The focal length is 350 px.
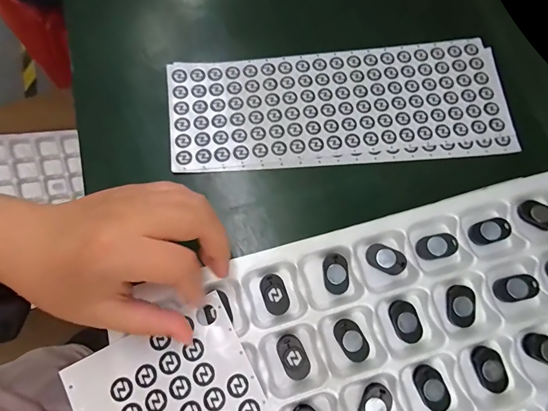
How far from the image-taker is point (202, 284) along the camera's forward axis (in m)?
0.245

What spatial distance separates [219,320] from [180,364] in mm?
36

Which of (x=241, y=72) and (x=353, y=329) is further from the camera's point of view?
(x=241, y=72)

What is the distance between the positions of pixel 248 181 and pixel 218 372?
0.486 ft

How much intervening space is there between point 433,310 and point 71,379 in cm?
24.6

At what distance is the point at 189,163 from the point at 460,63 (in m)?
0.271

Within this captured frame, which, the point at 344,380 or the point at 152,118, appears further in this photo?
the point at 152,118

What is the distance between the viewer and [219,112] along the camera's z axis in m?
0.314

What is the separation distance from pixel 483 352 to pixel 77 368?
0.270 m

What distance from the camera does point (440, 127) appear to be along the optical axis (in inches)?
12.29

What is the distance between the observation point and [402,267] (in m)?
0.252

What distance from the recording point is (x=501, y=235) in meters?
0.260

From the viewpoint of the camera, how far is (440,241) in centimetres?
25.6

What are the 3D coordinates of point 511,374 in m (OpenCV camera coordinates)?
(0.161, 0.115, 0.235)

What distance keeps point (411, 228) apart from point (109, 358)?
23.2 cm

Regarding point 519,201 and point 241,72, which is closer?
point 519,201

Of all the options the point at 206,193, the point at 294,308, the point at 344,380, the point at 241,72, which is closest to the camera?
the point at 344,380

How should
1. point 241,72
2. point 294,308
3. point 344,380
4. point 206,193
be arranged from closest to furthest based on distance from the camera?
point 344,380
point 294,308
point 206,193
point 241,72

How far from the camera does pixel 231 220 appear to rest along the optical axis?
0.941 ft

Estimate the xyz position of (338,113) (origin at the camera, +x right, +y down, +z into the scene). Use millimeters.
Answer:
(59, -84, 316)

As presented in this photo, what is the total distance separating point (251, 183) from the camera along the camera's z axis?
296 mm

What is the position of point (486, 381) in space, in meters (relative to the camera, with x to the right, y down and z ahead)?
(0.144, 0.120, 0.234)

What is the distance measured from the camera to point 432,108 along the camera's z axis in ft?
1.044
